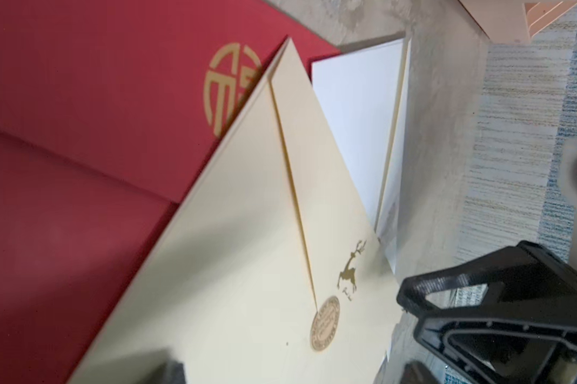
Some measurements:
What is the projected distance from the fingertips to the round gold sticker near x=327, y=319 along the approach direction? About 63 millimeters along the axis.
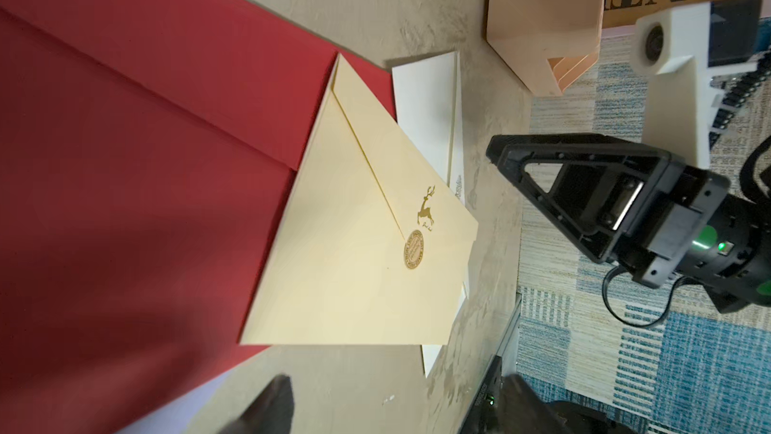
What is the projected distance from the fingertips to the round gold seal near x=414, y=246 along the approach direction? About 117 millimeters along the axis.
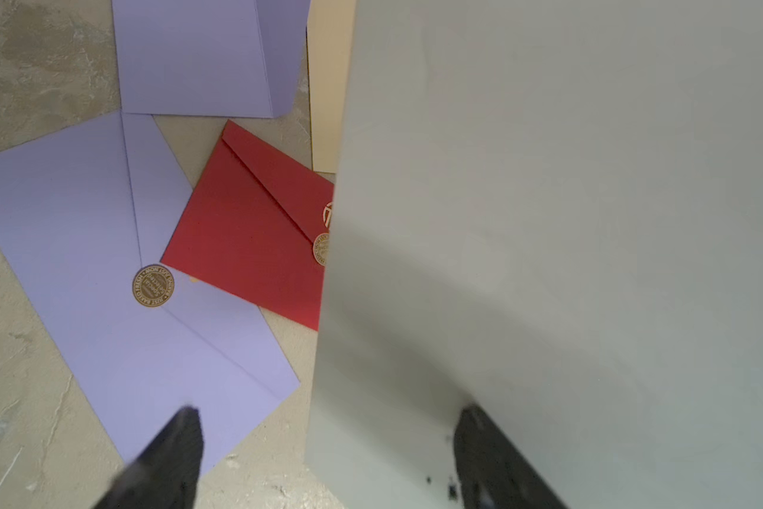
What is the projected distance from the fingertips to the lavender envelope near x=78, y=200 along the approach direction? About 156 millimeters along the axis.
